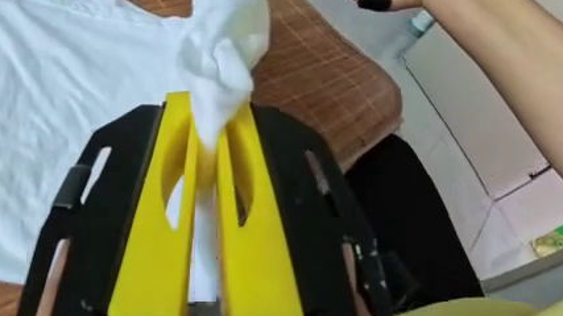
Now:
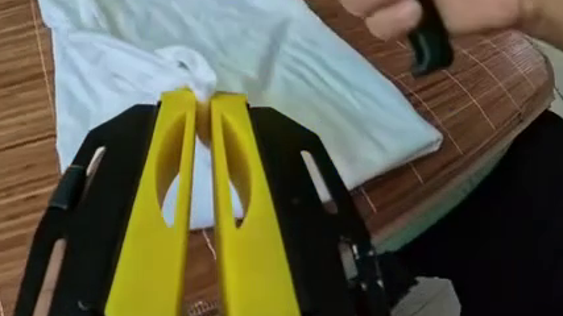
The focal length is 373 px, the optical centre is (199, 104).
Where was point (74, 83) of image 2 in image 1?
[5, 113]
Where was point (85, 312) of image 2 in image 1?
on the gripper
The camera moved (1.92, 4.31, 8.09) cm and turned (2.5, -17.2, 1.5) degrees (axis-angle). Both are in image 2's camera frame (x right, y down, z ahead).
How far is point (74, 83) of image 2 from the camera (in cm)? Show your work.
In image 1: (5, 113)
Lens distortion: too large to triangulate
Depth ≈ 27.9 cm
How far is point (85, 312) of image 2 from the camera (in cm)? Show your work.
In image 1: it moves with the camera, so can't triangulate
Depth ≈ 6.1 cm
